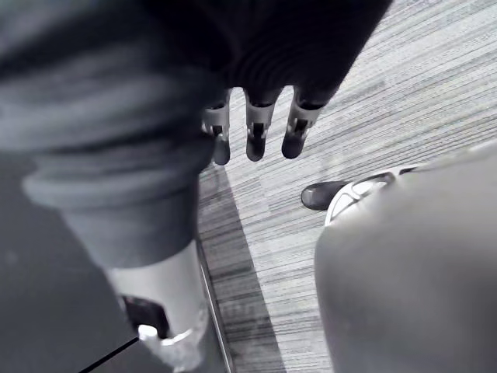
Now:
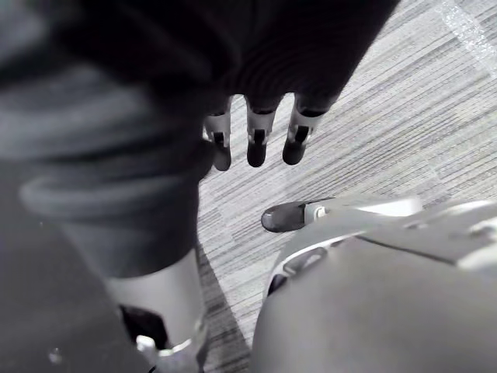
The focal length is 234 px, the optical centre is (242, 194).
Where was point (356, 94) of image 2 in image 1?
[432, 72]
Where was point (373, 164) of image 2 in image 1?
[437, 153]
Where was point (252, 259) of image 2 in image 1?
[285, 231]
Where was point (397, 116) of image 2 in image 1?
[476, 103]
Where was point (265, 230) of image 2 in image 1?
[303, 206]
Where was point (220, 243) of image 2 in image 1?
[256, 212]
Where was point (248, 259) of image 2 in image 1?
[281, 231]
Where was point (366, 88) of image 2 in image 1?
[445, 67]
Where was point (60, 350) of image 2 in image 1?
hidden
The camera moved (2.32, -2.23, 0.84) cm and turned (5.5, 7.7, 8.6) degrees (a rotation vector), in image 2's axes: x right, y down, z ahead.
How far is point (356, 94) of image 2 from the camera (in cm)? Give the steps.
Same point in image 1: (432, 72)
Lens distortion: small
Without the rotation = (432, 72) rotated by (-5.5, -7.7, -8.6) degrees = (362, 87)
Shift in y = 87 - 94 = -7 px, too small to triangulate
Estimated depth ≈ 57.8 cm
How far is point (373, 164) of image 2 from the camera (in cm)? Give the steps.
Same point in image 1: (437, 153)
Lens distortion: small
Without the rotation = (437, 153) rotated by (-5.5, -7.7, -8.6) degrees = (381, 155)
Shift in y = 155 - 164 = -9 px, too small to triangulate
Estimated depth ≈ 55.2 cm
